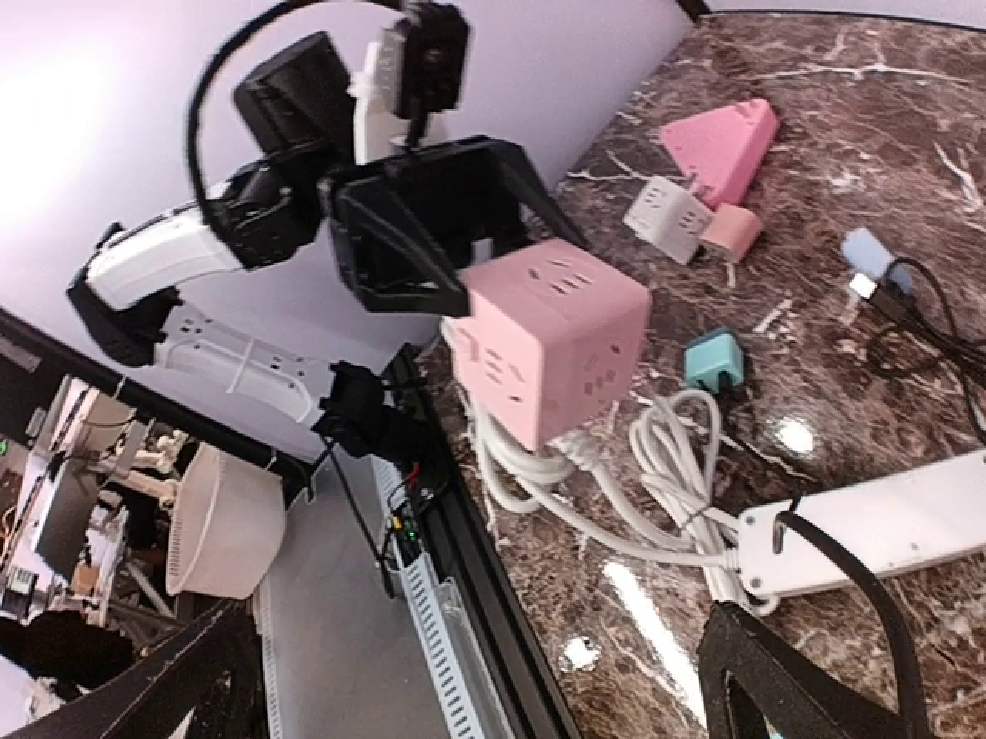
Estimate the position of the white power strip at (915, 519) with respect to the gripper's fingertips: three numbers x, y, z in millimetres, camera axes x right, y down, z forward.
221, 24, 103
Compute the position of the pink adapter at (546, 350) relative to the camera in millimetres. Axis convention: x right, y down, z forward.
23, -7, 181
